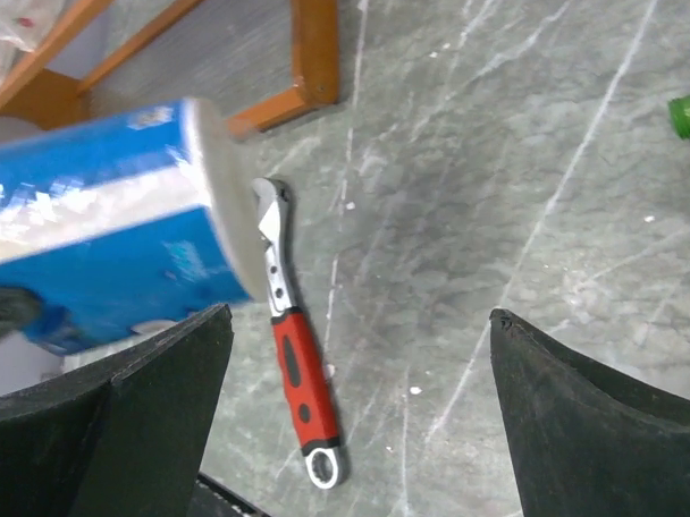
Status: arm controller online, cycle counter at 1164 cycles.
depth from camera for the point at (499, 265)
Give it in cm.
28.9 centimeters.

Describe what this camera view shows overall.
The view looks down at a grey, marble-patterned surface with a red-handled adjustable wrench lying on it. A blurry blue and white cylinder is on the left, with part of an orange-brown wooden frame above it. Two dark gripper fingers reach in from the bottom corners, and a bit of something green shows at the right edge.

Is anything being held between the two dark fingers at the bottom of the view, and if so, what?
No, the two fingers are apart with nothing between them.

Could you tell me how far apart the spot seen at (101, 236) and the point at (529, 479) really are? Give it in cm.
17.9 centimeters.

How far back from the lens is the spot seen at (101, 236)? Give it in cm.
20.4 centimeters.

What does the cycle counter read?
The cycle counter reads 1164 cycles.

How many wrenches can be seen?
There is one wrench in view.

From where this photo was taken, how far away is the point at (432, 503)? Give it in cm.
30.6 centimeters.

